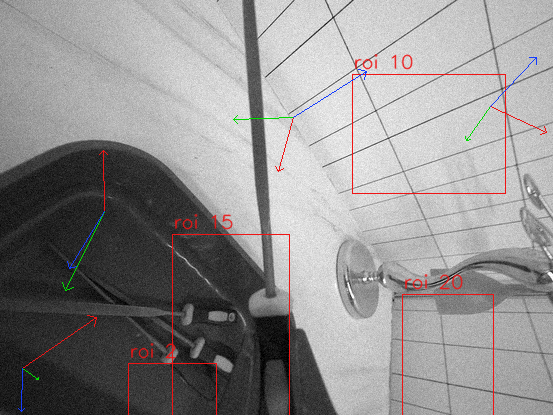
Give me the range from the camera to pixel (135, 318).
roughly 7.2 inches
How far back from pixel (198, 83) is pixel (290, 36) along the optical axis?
roughly 3.0 inches
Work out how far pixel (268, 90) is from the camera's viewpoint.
roughly 16.5 inches
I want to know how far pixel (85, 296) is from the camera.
roughly 6.4 inches
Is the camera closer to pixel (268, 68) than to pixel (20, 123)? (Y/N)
N
